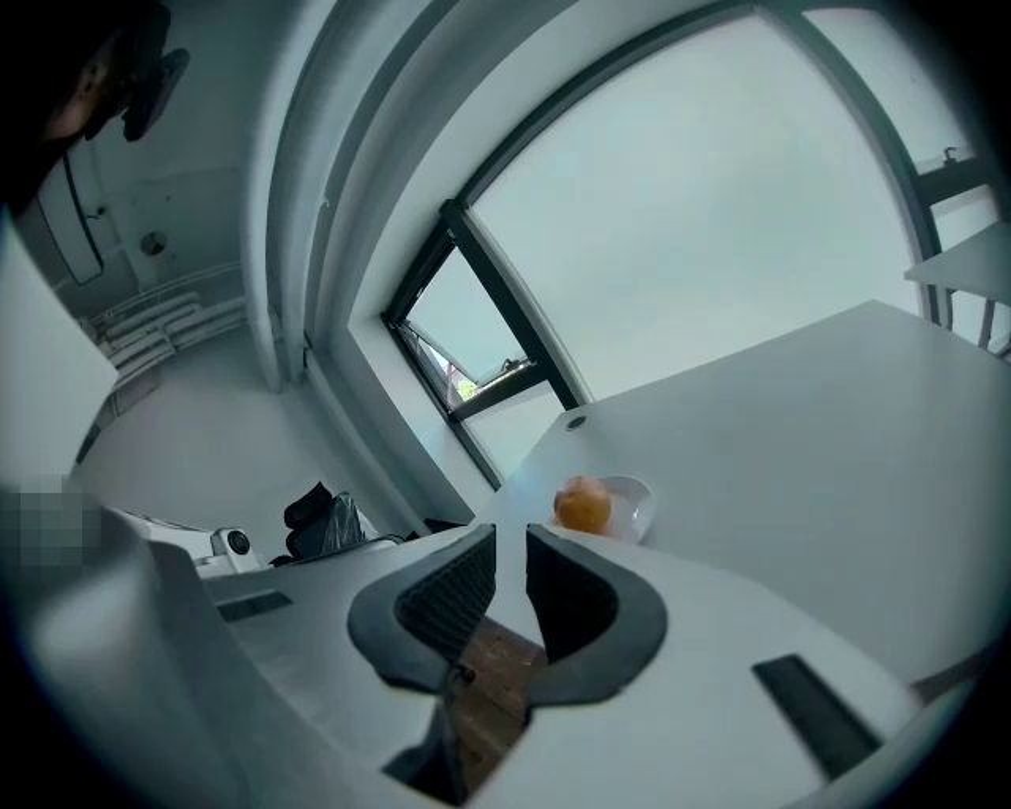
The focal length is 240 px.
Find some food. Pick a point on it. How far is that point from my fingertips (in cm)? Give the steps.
Where the fingertips would meet: at (493, 515), depth ≈ 10.7 cm
Food: at (582, 507), depth ≈ 26.0 cm
Ahead = object depth - fingertip depth = 26.0 - 10.7 = 15.3 cm
Right of the fingertips ≈ 9.4 cm
Down from the fingertips ≈ 7.0 cm
Distance = √(ahead² + right² + down²) = √(15.3² + 9.4² + 7.0²) = 19.3 cm
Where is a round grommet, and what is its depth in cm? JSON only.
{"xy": [580, 421], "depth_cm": 63.1}
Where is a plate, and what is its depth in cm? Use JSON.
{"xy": [634, 504], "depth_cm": 27.1}
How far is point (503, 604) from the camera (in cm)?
24.4
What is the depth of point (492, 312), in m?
1.240
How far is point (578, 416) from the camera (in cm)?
66.5
